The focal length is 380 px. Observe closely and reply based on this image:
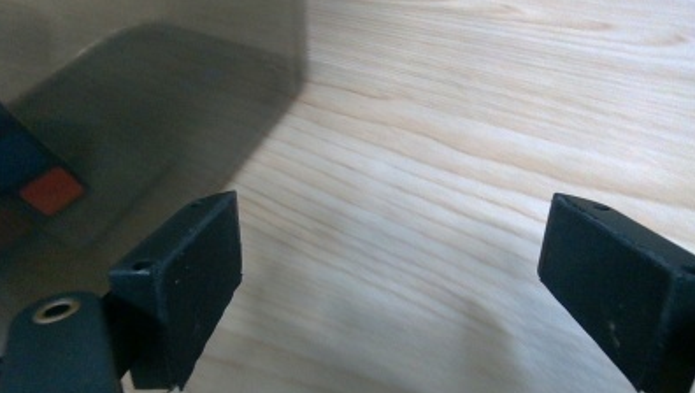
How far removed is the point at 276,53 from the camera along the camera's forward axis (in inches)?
7.73

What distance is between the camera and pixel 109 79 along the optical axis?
0.623 ft

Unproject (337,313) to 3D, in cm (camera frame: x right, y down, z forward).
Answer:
(-0.3, 3.6, 11.8)

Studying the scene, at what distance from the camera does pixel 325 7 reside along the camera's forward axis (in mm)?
219

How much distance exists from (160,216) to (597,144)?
0.561 ft

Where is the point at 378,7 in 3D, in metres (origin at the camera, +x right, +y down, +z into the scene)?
(0.018, -0.108, 0.216)

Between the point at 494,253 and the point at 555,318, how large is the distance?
1.02 inches

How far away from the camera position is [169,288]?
64 mm

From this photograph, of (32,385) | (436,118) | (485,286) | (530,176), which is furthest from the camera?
(436,118)

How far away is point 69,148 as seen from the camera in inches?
6.47

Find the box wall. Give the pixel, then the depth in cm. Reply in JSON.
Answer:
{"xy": [230, 18], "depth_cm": 21.7}

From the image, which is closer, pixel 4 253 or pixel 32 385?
pixel 32 385

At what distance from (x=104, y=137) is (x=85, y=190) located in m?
0.029

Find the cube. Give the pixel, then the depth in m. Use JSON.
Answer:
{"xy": [51, 190], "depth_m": 0.150}

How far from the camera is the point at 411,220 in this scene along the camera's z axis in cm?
13.5

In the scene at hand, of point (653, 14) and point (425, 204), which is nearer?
point (425, 204)

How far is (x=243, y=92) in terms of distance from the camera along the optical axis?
18.0cm

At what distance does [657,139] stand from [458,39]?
0.099m

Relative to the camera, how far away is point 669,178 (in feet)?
0.458
